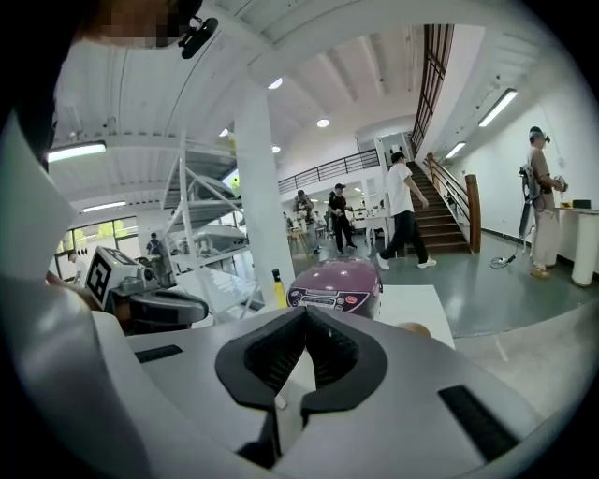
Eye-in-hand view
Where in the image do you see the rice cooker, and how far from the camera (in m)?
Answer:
(334, 284), 0.35 m
